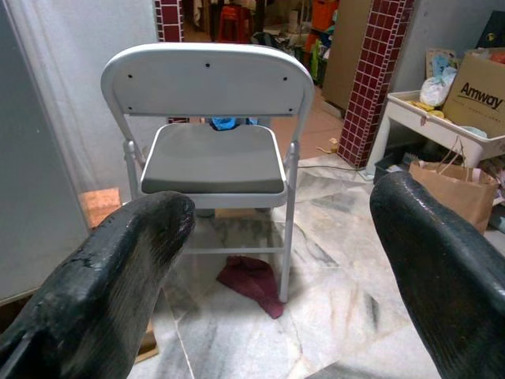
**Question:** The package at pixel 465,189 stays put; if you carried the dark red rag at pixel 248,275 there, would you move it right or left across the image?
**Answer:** Right.

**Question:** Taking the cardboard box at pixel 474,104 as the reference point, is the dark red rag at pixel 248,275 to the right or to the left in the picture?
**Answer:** Left.

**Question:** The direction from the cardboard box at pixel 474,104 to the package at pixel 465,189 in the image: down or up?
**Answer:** Down.

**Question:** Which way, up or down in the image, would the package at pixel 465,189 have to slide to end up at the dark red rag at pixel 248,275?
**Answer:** Down.

